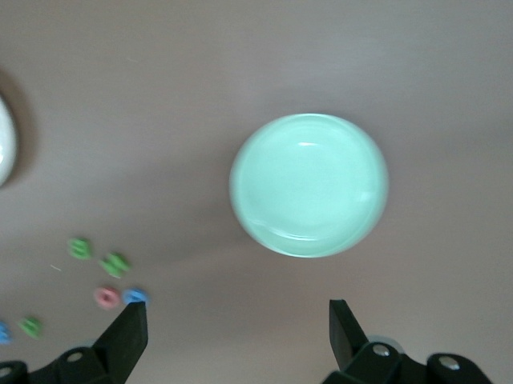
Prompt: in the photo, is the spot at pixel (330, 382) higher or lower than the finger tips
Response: lower

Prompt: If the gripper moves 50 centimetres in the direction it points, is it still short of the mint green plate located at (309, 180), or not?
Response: no

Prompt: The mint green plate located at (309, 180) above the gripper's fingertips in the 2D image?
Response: yes

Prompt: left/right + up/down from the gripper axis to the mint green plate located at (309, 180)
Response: right 83 millimetres and up 46 millimetres

